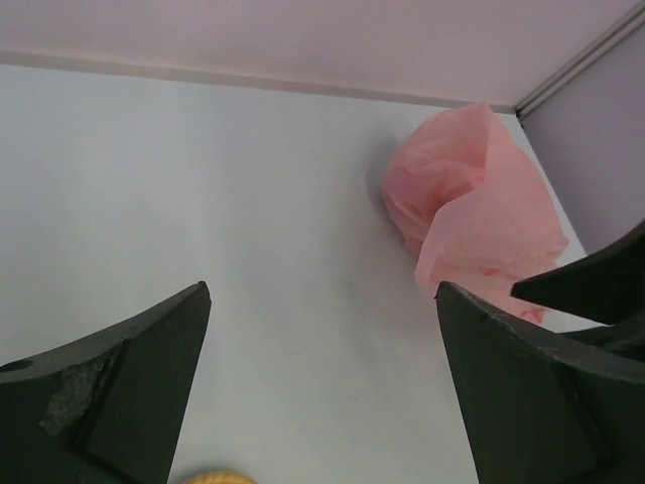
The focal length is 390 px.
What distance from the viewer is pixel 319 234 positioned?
0.504m

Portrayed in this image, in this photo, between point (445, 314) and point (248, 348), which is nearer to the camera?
point (445, 314)

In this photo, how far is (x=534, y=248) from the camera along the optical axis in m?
0.398

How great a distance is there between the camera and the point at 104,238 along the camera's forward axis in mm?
390

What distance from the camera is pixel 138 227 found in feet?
1.342

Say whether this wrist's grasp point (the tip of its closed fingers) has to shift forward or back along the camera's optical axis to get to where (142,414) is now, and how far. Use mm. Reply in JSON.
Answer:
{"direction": "back", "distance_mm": 54}

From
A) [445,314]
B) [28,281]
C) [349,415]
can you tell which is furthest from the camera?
[349,415]

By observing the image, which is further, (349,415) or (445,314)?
(349,415)

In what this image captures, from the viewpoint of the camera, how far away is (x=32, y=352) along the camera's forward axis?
32.7cm

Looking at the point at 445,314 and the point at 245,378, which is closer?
the point at 445,314

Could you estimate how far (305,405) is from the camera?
0.408 meters

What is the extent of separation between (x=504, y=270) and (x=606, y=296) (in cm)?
13.0

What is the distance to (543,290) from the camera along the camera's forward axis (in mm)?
278

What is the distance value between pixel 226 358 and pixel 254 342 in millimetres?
34

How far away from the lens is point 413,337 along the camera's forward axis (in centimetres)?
50.2

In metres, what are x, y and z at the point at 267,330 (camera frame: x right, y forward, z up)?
(-0.058, 0.424, -0.098)

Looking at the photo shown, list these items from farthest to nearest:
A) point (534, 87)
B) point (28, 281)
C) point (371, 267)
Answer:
1. point (534, 87)
2. point (371, 267)
3. point (28, 281)

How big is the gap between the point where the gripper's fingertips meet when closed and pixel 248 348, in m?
0.284

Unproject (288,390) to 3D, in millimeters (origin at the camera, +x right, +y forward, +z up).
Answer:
(-33, 407, -158)

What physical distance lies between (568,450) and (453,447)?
459mm

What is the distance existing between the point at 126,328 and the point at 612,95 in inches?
37.41

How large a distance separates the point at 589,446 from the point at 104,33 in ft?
1.816

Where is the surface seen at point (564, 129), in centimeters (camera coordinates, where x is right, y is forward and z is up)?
(52.8, 83.1, 23.7)

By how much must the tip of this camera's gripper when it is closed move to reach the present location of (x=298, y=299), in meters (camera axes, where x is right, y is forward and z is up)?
(-0.024, 0.305, -0.052)

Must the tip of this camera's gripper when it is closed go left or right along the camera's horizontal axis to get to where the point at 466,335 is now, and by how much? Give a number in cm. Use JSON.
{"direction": "right", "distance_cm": 4.6}

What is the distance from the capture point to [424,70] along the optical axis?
0.679 m

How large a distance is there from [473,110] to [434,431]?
413 mm
